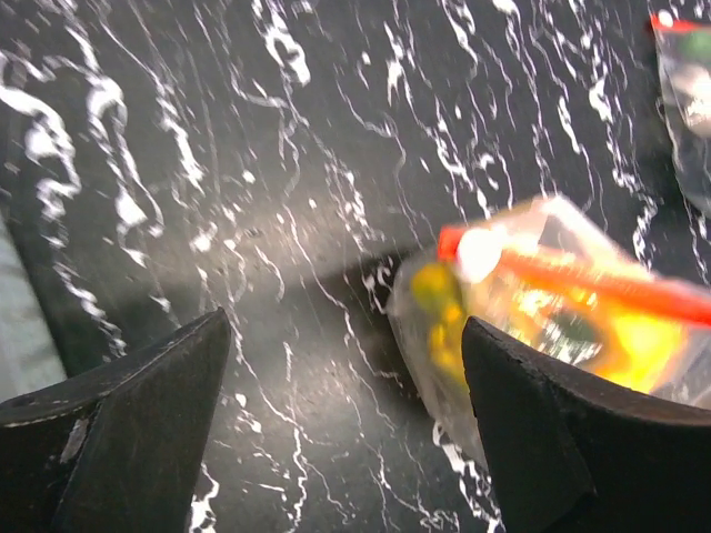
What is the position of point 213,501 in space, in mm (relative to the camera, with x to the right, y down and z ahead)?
(-89, 154, 286)

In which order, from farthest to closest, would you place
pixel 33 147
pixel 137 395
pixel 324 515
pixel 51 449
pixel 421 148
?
pixel 421 148 → pixel 324 515 → pixel 33 147 → pixel 137 395 → pixel 51 449

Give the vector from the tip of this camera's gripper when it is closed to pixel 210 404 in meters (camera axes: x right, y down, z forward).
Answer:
(-0.040, 0.023, -0.016)

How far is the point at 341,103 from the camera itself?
1.087 feet

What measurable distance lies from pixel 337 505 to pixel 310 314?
0.464ft

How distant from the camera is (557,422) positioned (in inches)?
3.16

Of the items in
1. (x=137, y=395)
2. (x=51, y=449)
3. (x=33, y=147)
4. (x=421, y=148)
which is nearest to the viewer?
(x=51, y=449)

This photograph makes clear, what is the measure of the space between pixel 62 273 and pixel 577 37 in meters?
0.488

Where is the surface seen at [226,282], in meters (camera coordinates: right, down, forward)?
(-0.082, 0.009, 0.296)

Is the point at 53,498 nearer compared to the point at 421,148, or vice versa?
the point at 53,498

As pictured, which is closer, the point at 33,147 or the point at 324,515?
the point at 33,147

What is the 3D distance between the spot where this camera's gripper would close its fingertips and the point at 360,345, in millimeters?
183

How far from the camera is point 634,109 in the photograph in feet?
1.472

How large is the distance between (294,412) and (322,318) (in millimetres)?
69

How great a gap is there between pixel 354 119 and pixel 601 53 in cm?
28.9

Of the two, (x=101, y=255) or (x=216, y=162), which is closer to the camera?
(x=101, y=255)

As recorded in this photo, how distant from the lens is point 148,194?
11.04 inches

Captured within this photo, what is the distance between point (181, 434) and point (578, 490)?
0.089 metres

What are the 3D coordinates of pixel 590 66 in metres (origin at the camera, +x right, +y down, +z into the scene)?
(0.242, -0.202, 0.428)

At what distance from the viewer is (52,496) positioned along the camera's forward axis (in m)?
0.064

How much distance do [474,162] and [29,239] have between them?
1.080ft

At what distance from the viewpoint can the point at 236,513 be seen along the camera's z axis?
291 millimetres

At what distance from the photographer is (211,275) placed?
0.959ft

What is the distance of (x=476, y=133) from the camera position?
375mm

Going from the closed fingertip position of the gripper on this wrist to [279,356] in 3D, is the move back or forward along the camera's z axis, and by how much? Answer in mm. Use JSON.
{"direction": "forward", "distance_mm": 157}

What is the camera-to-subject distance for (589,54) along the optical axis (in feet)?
1.405

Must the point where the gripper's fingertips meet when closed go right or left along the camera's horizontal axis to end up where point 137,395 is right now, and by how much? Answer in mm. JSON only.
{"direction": "left", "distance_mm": 40}
